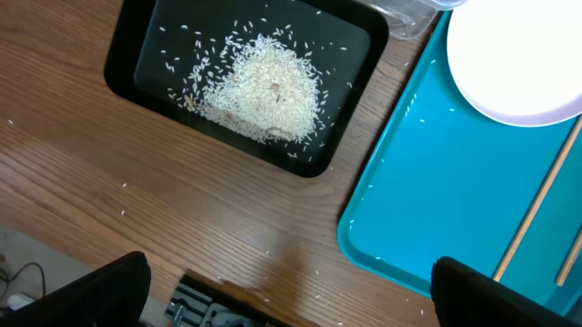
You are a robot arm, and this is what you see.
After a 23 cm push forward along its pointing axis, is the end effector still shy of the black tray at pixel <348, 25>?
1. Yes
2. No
1
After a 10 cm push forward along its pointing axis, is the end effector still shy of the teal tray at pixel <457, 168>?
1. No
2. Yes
2
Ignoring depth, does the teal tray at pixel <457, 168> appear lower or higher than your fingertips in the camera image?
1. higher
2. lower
1
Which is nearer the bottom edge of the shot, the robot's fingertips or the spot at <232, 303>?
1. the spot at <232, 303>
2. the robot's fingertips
1
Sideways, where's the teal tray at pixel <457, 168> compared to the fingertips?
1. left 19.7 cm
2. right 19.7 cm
2
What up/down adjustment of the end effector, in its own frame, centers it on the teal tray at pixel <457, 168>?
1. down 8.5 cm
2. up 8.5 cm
1
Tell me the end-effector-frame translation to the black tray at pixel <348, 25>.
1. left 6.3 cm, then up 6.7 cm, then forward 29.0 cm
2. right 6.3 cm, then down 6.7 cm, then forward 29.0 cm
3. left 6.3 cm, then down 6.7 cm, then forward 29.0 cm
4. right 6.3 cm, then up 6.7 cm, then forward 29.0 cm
4
